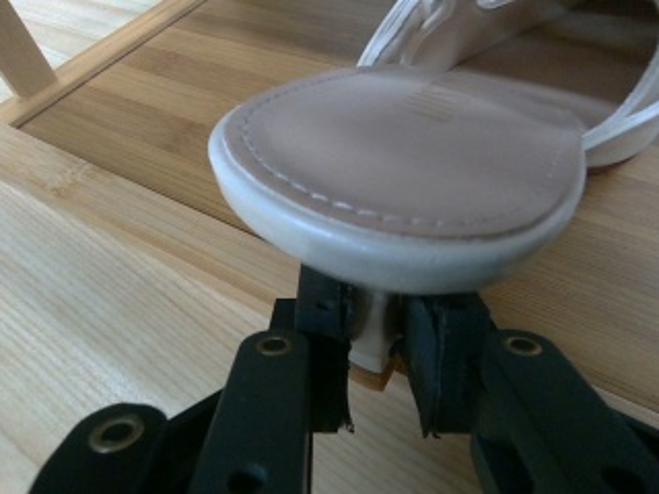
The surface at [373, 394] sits 4.3 in from the camera.
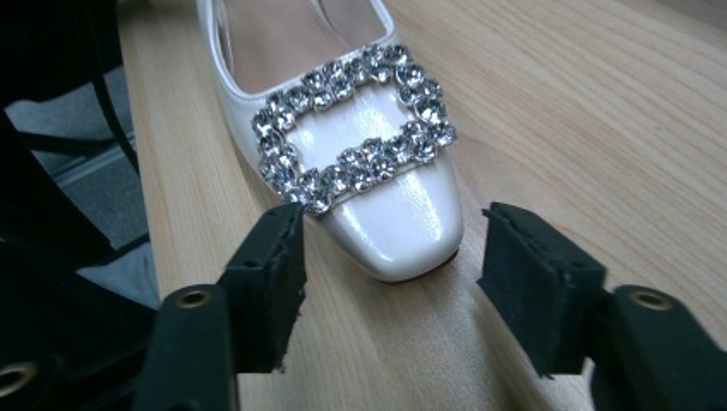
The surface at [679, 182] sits 4.8 in from the camera.
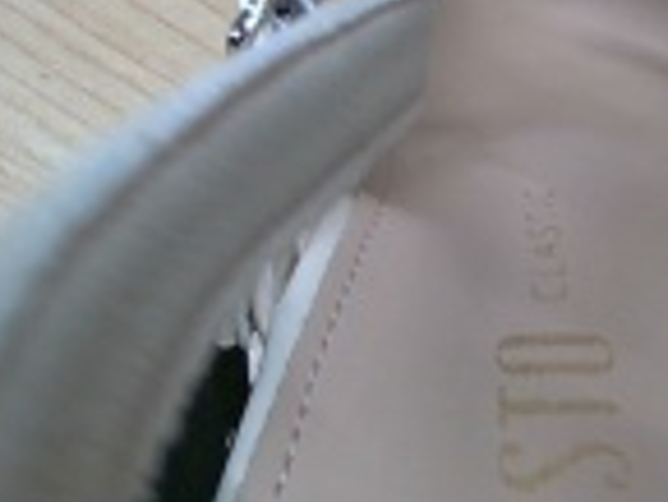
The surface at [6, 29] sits 7.7 in from the camera.
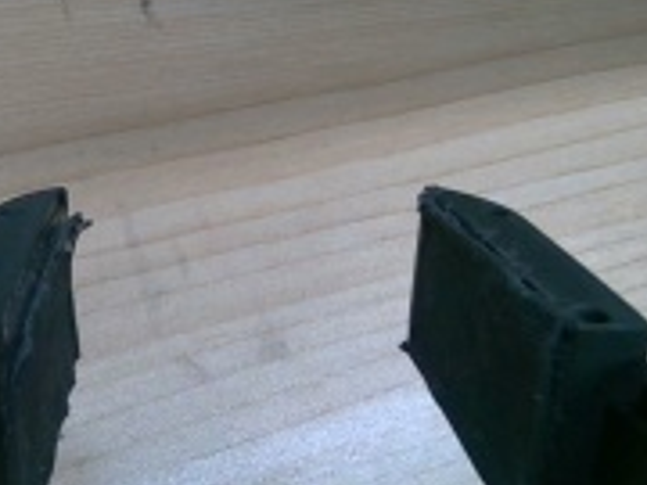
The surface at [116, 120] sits 7.0 in from the camera.
